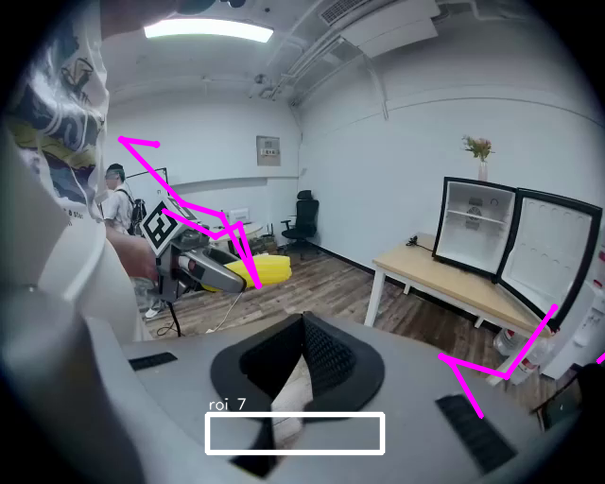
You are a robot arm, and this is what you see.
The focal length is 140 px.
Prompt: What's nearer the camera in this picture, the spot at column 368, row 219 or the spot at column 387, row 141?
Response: the spot at column 387, row 141

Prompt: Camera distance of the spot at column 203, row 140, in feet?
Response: approximately 5.5 ft

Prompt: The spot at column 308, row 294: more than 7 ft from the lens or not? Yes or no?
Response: no

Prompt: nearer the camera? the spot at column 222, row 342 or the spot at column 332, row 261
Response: the spot at column 222, row 342

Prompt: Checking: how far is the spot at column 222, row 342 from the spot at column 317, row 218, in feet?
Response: approximately 8.8 ft

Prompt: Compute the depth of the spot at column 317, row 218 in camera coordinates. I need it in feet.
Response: approximately 8.8 ft

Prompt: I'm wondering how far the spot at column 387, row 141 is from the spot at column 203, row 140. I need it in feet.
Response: approximately 8.4 ft

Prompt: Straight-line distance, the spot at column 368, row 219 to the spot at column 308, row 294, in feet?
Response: approximately 4.1 ft

